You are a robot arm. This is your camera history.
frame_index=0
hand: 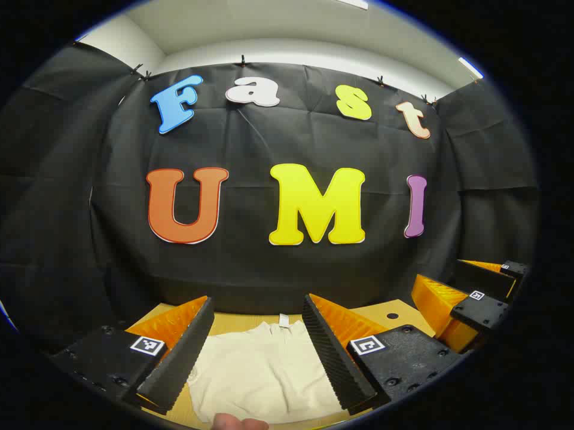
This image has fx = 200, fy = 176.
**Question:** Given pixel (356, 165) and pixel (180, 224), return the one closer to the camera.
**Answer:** The closer one is pixel (180, 224).

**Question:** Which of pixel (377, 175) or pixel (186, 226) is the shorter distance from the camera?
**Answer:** Pixel (186, 226) is the nearer one.

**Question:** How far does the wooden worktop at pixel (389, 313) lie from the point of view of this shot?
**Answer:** The wooden worktop at pixel (389, 313) sits about 59.5cm away.

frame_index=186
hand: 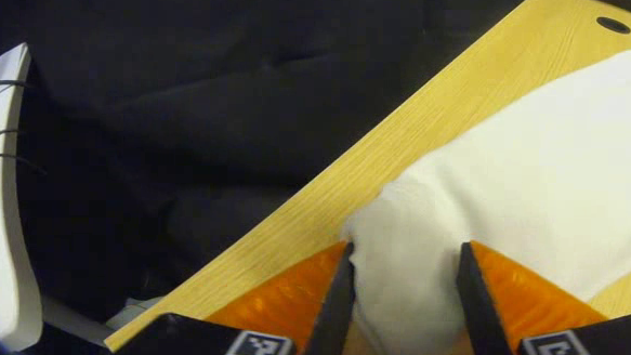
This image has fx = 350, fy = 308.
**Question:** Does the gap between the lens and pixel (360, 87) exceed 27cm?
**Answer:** yes

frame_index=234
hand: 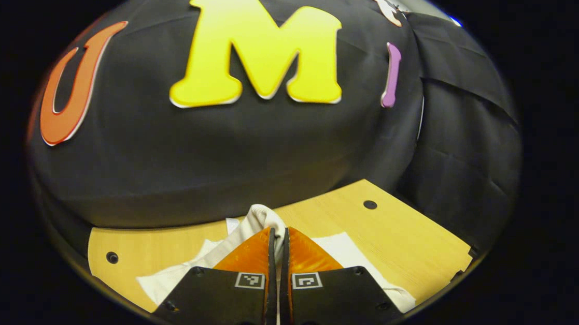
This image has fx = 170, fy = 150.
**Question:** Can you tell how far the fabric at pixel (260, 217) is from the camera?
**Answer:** It's about 16.1cm away.

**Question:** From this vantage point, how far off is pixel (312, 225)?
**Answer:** 42.1cm.

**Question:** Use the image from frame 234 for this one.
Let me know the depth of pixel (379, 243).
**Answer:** Close to 34.8cm.

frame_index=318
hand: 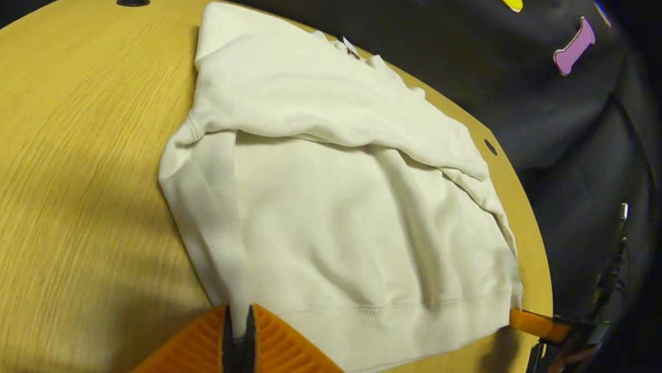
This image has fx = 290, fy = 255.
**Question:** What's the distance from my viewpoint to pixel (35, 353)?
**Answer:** Pixel (35, 353) sits about 5.6cm away.

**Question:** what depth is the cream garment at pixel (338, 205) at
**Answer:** Estimated at 20.9cm.

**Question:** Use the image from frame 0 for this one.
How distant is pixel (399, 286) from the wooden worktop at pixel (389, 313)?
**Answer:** Around 15.9cm, point to point.

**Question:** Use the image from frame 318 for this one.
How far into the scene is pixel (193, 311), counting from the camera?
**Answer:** It's about 12.3cm away.

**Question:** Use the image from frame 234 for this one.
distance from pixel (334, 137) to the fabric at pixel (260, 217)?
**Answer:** About 31.3cm.

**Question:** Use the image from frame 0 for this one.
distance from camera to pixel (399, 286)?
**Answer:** Somewhere near 69.4cm.

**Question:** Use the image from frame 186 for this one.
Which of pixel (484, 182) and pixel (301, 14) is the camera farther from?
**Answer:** Probably pixel (301, 14).

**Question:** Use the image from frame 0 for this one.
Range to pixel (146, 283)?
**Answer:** Roughly 53.9cm from the viewpoint.

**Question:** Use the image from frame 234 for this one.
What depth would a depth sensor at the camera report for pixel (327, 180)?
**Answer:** I'd estimate 49.4cm.

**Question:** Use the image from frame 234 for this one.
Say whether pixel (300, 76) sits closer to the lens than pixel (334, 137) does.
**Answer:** yes

